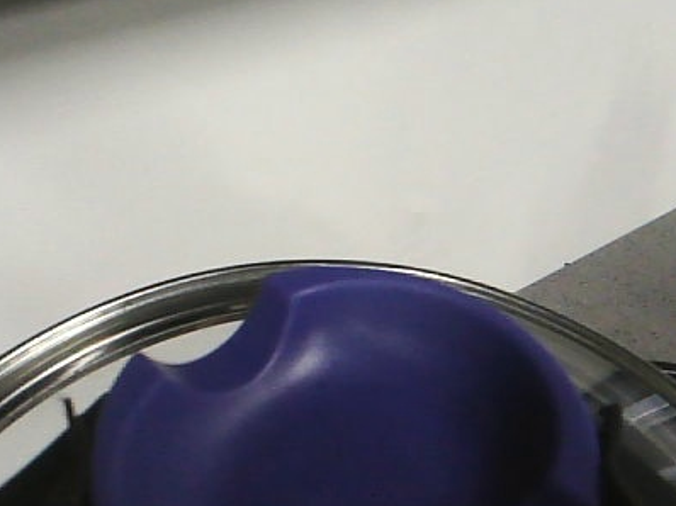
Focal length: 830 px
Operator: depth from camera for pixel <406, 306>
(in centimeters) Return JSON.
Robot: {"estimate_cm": 12.0}
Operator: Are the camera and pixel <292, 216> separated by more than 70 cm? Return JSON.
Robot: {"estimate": false}
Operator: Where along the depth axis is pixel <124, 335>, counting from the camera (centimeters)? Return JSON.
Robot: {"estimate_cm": 17.3}
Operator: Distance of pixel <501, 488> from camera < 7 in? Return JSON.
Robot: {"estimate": true}
